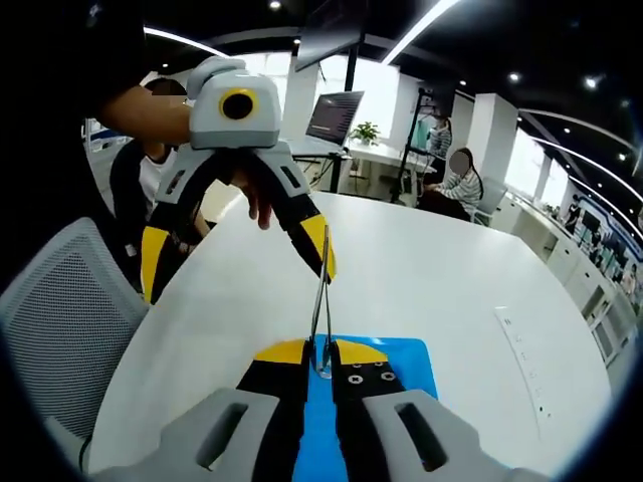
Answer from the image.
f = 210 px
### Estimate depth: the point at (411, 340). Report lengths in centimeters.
18.7 cm.

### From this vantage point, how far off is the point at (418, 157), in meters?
1.864 m.

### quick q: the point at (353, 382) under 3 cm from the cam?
No.

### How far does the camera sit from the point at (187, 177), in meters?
0.130 m.

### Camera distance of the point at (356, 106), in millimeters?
619 mm.

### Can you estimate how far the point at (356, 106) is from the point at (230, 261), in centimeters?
64.4 cm.

